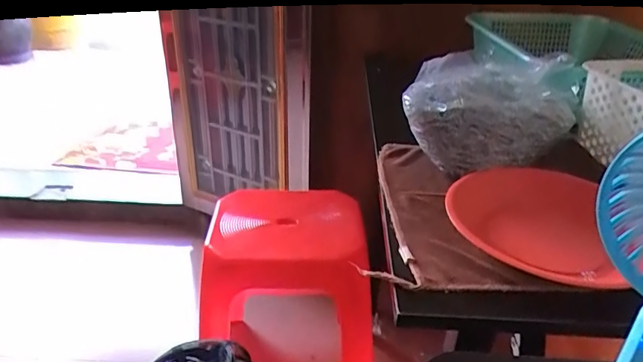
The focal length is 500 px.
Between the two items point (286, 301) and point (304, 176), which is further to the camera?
point (304, 176)

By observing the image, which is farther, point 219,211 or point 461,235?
point 219,211

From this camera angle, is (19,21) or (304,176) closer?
(304,176)

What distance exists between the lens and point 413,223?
20.06 inches

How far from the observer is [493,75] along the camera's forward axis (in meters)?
0.67

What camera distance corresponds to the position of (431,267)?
0.45 meters

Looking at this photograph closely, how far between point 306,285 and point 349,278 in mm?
84

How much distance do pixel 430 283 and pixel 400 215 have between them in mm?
114

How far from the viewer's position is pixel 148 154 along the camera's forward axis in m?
2.32

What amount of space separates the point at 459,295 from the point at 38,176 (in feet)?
7.22

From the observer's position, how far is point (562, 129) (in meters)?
0.61

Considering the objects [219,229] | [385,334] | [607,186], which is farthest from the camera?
[385,334]

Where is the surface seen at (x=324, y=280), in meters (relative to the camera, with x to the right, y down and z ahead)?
(0.006, 0.190, 0.951)

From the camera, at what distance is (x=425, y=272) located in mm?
445

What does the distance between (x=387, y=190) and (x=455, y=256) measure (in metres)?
0.14

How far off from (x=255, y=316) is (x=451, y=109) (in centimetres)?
98.0

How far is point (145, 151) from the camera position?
7.558 feet

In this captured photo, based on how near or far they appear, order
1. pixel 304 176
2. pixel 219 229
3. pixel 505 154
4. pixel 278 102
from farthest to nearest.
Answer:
1. pixel 304 176
2. pixel 278 102
3. pixel 219 229
4. pixel 505 154

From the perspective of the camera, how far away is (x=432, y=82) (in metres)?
0.57

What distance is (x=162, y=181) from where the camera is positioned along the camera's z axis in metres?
1.86

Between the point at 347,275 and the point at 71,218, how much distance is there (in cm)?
127.8

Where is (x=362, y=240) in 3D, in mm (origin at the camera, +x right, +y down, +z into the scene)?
(87, 127, 1062)

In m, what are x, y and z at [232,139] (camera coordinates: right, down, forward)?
(-0.300, -0.139, 1.676)
